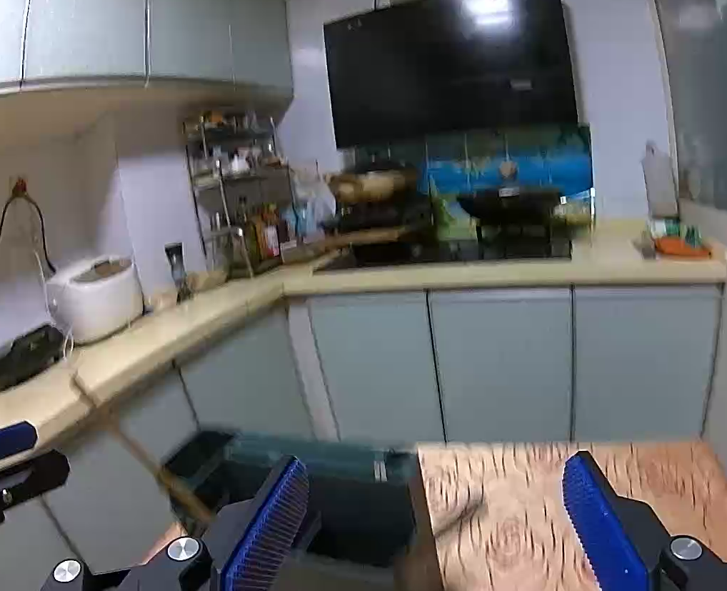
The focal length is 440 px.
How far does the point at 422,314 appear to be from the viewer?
3.733ft

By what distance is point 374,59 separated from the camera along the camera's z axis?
1.411 m

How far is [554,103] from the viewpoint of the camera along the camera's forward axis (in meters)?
1.222

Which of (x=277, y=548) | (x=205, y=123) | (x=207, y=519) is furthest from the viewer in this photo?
(x=205, y=123)

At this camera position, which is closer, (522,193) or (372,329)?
(522,193)

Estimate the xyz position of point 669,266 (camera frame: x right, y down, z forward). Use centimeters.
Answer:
(69.4, -8.7, 83.6)

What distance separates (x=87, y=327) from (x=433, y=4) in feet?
4.766

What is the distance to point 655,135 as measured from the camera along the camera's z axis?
1190mm

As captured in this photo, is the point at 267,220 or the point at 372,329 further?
the point at 267,220

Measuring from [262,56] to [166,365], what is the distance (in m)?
1.234

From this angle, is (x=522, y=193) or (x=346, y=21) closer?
(x=522, y=193)

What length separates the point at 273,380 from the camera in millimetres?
1249

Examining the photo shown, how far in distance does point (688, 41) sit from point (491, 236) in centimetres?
88.8

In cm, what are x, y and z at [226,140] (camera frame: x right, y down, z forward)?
(-50.7, -56.5, 148.0)

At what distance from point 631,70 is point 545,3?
0.375 metres

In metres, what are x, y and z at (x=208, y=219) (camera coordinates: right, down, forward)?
(-0.566, -0.285, 1.523)

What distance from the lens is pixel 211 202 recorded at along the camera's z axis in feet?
4.954

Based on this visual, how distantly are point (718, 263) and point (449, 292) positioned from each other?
68.2 cm

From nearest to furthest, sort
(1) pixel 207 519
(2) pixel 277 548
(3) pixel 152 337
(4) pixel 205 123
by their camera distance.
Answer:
(2) pixel 277 548
(1) pixel 207 519
(3) pixel 152 337
(4) pixel 205 123

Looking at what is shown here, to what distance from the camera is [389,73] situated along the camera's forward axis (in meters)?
1.408

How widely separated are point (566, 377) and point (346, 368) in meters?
0.631

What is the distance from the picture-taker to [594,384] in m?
0.988

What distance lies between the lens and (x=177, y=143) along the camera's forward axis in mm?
1392
